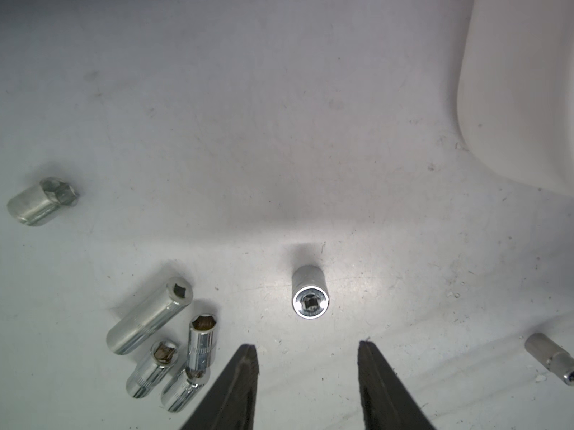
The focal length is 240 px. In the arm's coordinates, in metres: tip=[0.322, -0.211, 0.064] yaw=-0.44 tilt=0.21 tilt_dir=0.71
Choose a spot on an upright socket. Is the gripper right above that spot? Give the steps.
Upright socket: at (309, 298)
Going straight down, the gripper lands at: (292, 303)
Gap right in the picture ≈ 0.009 m
Gap up in the picture ≈ 0.001 m
Picture right, in the arm's axes = (cos(yaw), sin(yaw)) = (cos(-0.44), sin(-0.44)) = (0.905, -0.426)
Picture up, in the arm's axes = (-sin(yaw), cos(yaw)) = (0.426, 0.905)
Move = gap right · picture right + gap up · picture up = 0.009 · (0.905, -0.426) + 0.001 · (0.426, 0.905) = (0.009, -0.003) m
New position = tip + move = (0.322, -0.211) + (0.009, -0.003) = (0.331, -0.214) m
Distance to move = √(0.009² + (-0.003)²) = 0.009 m
Lined up (within 0.02 m)? 0.009 < 0.02, so yes
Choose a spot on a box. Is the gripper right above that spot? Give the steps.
Box: at (526, 111)
Going straight down, the gripper lands at: (292, 303)
Gap right in the picture ≈ 0.072 m
Gap up in the picture ≈ 0.082 m
Picture right, in the arm's axes = (cos(yaw), sin(yaw)) = (cos(-0.44), sin(-0.44)) = (0.905, -0.426)
Picture up, in the arm's axes = (-sin(yaw), cos(yaw)) = (0.426, 0.905)
Move = gap right · picture right + gap up · picture up = 0.072 · (0.905, -0.426) + 0.082 · (0.426, 0.905) = (0.100, 0.044) m
New position = tip + move = (0.322, -0.211) + (0.100, 0.044) = (0.422, -0.167) m
Distance to move = √(0.100² + 0.044²) = 0.109 m
Lined up (within 0.02 m)? 0.109 ≥ 0.02, so no
